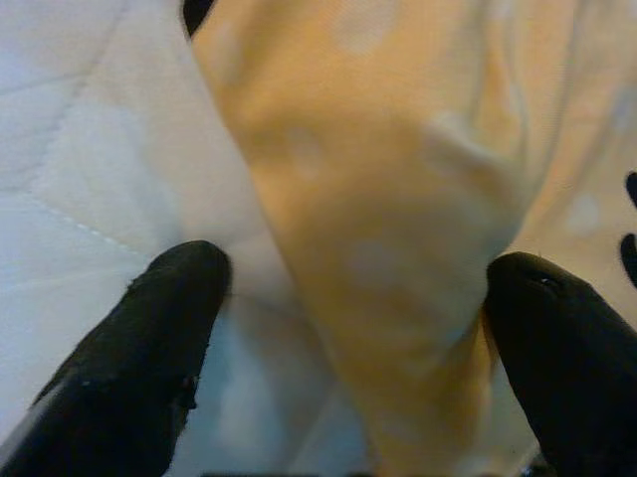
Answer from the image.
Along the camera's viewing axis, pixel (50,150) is 0.096 meters out.
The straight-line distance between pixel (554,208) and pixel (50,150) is 0.125 meters.
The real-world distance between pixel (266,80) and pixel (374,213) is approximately 0.034 meters.
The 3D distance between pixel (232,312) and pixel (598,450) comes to 0.078 meters.
